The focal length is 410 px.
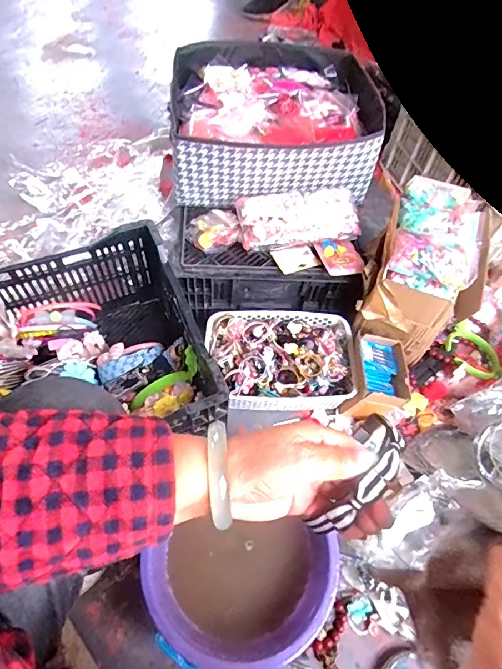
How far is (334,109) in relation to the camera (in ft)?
2.699

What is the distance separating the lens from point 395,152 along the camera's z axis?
1.227 metres

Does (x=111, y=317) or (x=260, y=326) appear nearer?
(x=260, y=326)

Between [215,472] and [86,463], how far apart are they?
0.281 ft

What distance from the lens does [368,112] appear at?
0.846 m

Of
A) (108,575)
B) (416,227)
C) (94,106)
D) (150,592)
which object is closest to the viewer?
(150,592)

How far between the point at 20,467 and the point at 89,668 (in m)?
0.534

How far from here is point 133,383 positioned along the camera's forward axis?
70.9cm

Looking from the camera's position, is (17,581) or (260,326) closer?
(17,581)

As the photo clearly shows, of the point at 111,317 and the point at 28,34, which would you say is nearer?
the point at 111,317

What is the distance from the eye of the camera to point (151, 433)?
28.6 cm

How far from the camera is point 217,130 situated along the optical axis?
0.763m

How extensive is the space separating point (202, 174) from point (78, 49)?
1134mm

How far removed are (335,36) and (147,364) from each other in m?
1.739

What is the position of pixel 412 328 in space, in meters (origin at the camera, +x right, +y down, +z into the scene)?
(0.307, -0.011, 0.782)

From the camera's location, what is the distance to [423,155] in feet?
3.684

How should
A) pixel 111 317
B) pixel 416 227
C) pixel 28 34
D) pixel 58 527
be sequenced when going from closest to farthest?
pixel 58 527
pixel 416 227
pixel 111 317
pixel 28 34

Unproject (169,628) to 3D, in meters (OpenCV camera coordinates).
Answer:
(-0.119, 0.429, 0.598)

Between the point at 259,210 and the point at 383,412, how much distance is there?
46.7 cm

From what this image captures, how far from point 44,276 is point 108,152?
538mm

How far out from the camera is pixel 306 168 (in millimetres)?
778

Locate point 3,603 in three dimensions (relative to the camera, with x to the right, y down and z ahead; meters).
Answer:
(-0.190, 0.207, 0.312)

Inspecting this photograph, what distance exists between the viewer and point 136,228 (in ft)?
2.557
